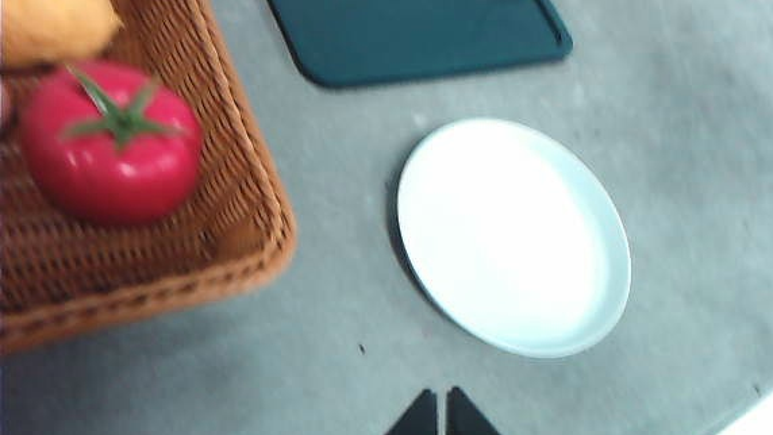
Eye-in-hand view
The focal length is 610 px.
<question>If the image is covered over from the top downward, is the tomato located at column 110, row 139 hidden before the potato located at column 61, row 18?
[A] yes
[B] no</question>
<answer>B</answer>
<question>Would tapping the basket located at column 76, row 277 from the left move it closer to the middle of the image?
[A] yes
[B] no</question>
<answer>A</answer>
